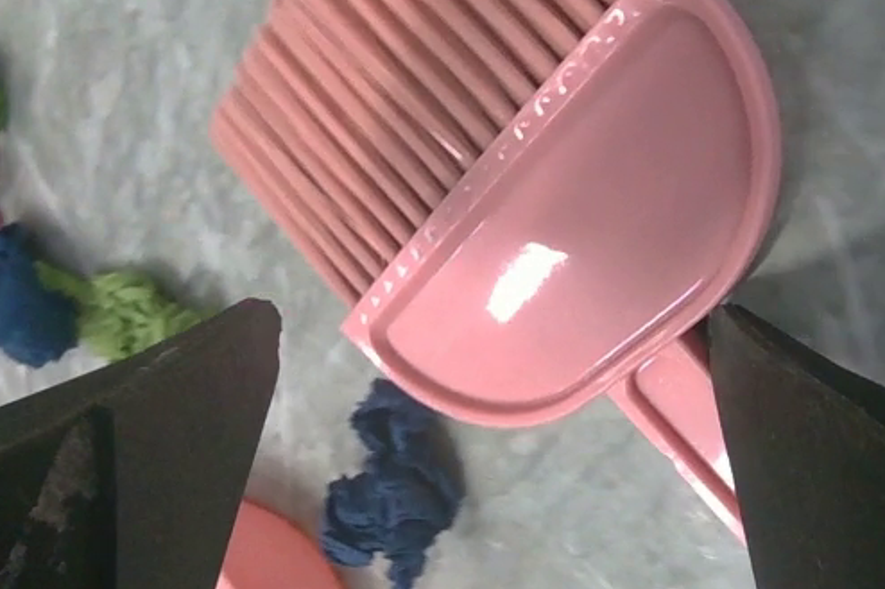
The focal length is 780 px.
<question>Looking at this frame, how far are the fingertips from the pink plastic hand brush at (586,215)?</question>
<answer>I estimate 2.7 cm.</answer>
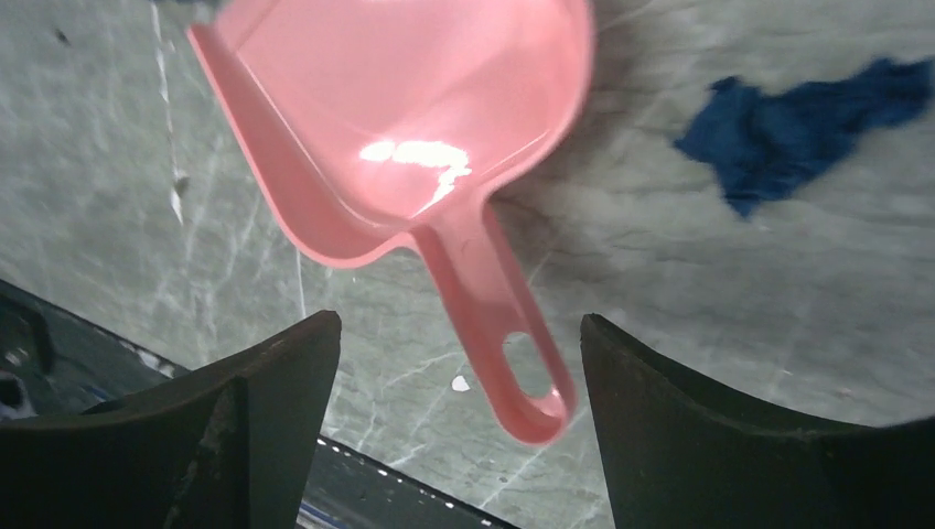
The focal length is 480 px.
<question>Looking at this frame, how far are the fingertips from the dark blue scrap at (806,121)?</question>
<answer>I estimate 11.1 cm.</answer>
